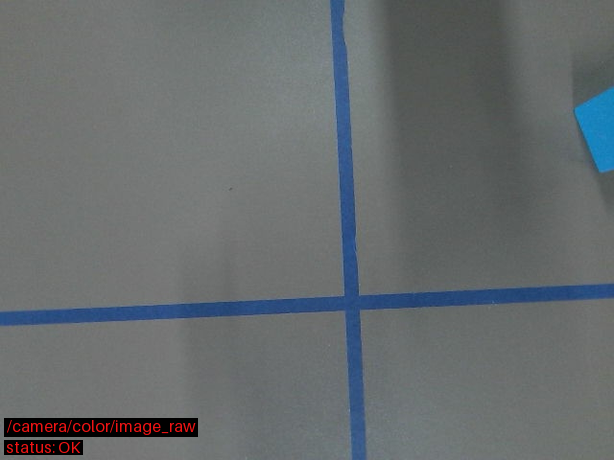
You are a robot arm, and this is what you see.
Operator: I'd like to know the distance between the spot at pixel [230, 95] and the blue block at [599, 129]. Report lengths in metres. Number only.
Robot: 0.253
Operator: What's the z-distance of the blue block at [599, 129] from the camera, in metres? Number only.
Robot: 0.294
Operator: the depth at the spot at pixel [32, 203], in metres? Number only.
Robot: 0.323
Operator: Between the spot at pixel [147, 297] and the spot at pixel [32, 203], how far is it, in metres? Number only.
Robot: 0.110
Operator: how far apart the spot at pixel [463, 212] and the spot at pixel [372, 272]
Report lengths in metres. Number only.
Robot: 0.077
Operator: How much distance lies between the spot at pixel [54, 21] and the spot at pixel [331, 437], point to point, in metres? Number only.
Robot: 0.365
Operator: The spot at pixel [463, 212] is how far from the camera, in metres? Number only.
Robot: 0.312
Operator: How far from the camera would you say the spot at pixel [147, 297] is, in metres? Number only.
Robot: 0.317
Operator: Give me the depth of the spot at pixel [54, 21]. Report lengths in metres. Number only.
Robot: 0.328
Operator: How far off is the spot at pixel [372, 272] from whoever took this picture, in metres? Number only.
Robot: 0.313
